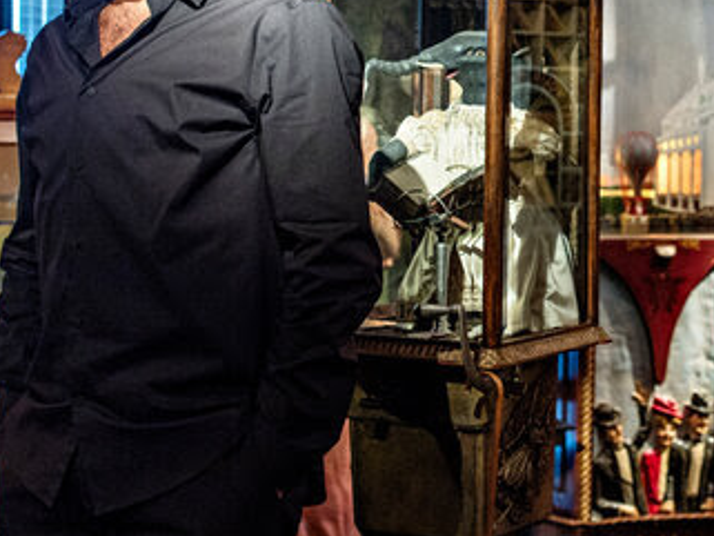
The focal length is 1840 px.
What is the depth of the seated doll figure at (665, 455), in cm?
539.8
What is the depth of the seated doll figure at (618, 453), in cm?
534.0
